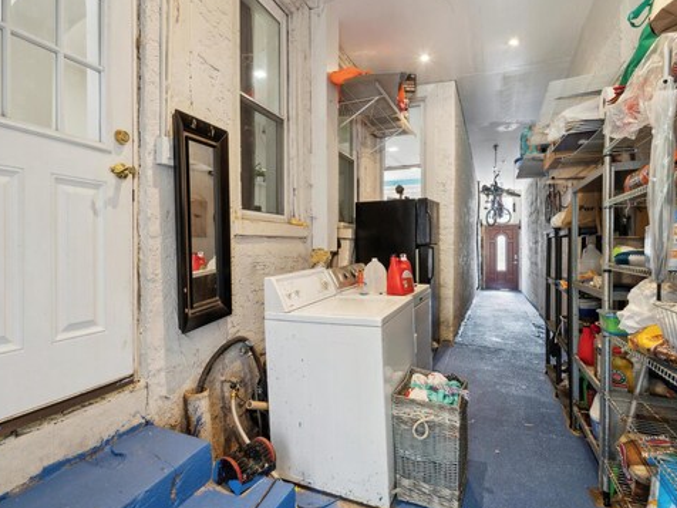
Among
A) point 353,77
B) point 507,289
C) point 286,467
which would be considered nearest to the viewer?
point 286,467

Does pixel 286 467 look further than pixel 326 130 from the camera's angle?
No

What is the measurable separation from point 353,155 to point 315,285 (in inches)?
94.9

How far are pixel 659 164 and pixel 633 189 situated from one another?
45 centimetres

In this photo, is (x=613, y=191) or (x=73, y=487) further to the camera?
(x=613, y=191)

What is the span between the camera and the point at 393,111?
380 cm

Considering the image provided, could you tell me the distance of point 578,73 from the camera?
3.79 metres

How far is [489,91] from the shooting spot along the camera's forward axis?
5041 mm

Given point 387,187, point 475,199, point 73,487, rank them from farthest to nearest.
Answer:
point 475,199
point 387,187
point 73,487

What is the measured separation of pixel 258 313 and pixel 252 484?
0.98 m

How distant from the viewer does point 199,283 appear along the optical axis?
68.9 inches

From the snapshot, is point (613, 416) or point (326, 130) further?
point (326, 130)

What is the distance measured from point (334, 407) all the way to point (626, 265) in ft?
4.62

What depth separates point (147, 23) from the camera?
1.49m

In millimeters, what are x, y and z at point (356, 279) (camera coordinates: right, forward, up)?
(113, 2806, -184)

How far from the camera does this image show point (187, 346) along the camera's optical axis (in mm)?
1712

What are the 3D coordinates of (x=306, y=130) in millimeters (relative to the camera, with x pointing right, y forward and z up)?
(-269, 2948, 986)

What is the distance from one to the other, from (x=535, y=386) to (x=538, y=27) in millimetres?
3110

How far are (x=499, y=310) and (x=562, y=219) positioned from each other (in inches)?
196

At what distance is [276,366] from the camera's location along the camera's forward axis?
1873mm

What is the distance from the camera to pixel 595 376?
2221 millimetres

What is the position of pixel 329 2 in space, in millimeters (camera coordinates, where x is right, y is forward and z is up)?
(-86, 2902, 1982)

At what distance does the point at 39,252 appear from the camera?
3.67ft
